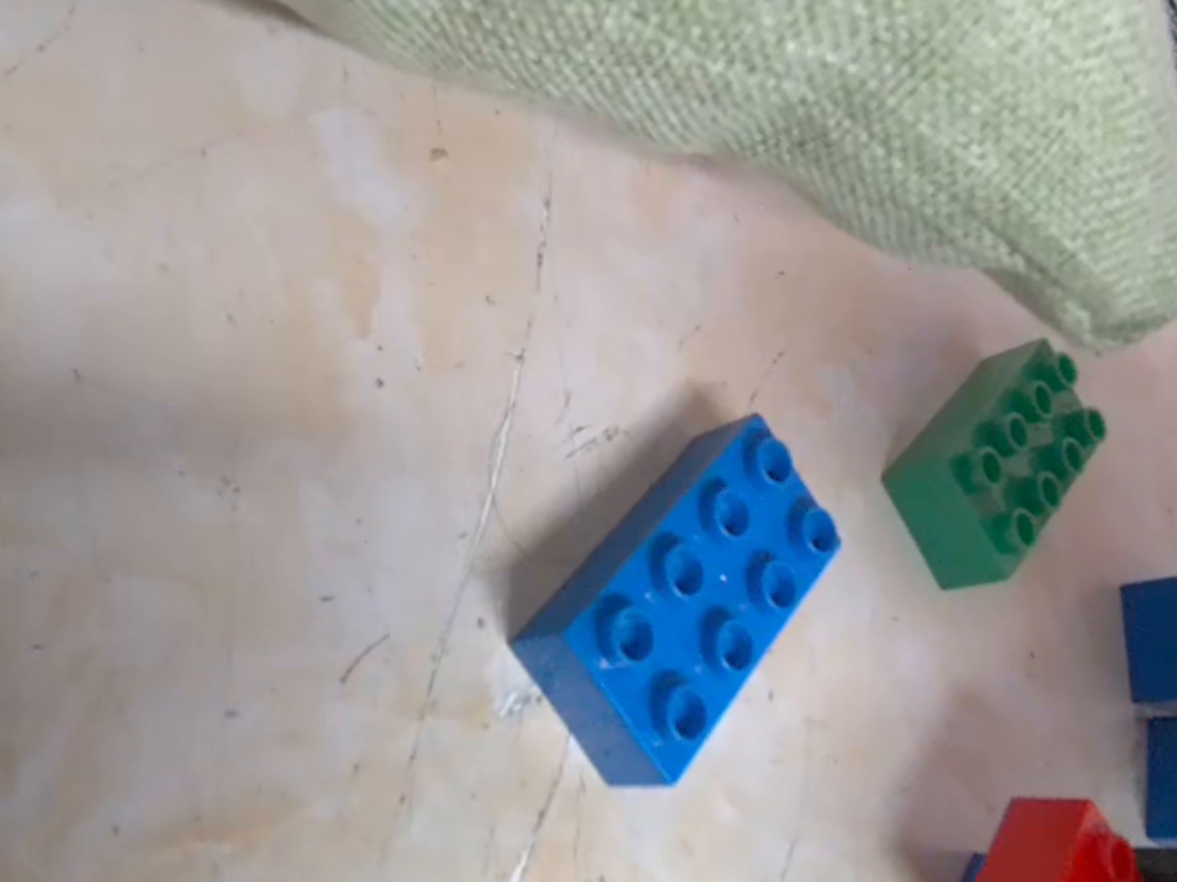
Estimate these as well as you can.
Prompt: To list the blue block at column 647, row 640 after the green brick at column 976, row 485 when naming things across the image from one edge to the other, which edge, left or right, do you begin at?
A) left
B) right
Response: B) right

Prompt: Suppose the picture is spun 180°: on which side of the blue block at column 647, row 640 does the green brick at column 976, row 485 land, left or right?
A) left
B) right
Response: A) left

